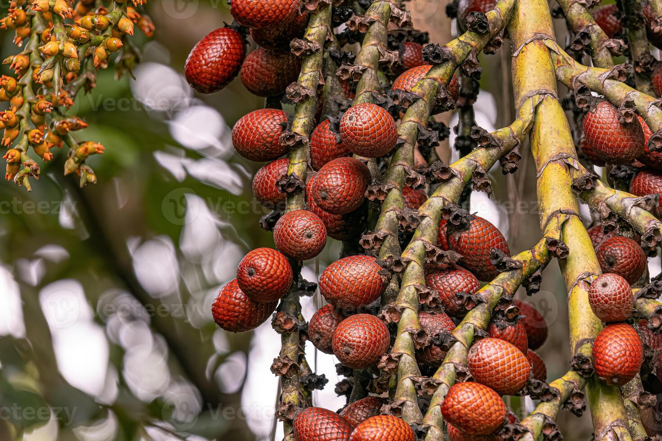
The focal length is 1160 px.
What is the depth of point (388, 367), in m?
0.817
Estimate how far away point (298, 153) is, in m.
0.937
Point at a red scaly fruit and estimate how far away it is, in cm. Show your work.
Position in the image: (352, 281)
Edge pixels: (319, 288), (383, 276)
Span in pixels = √((383 − 319)² + (288 − 276)²) = 65 px
Physical span ≈ 4.8 cm
Depth = focal length × physical span ÷ span in pixels = 1160 × 4.8 ÷ 65 = 85.7 cm
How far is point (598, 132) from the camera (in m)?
0.920
